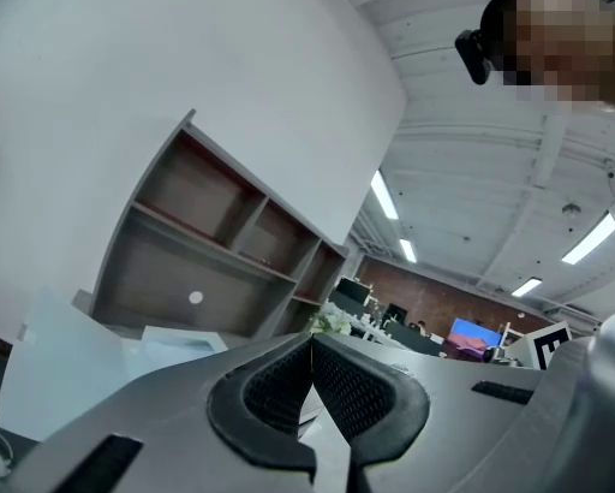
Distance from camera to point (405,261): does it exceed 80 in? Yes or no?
Yes
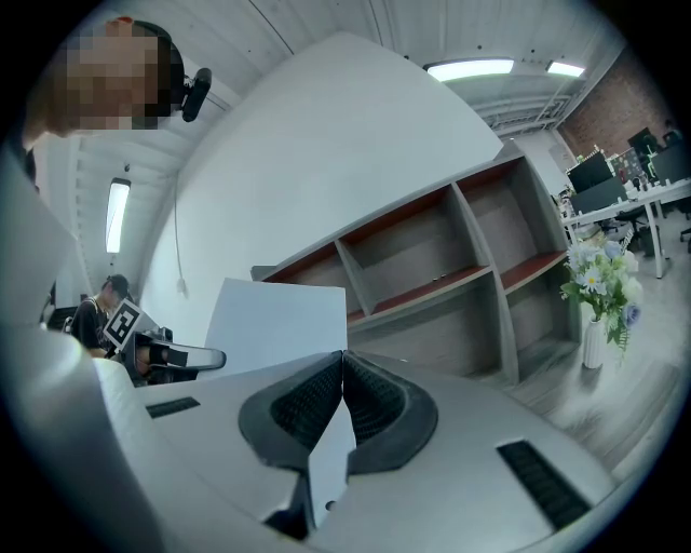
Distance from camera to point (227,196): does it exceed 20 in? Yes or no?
Yes
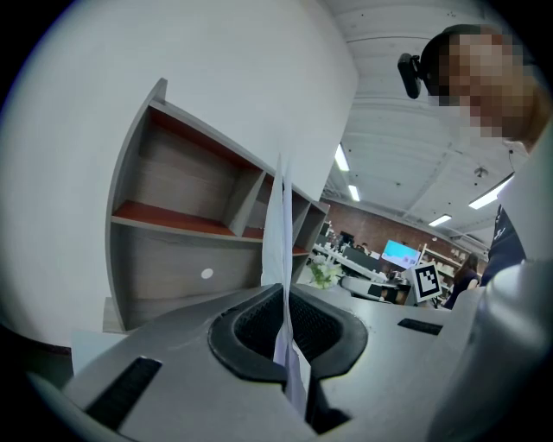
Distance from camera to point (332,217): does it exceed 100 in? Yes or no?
Yes
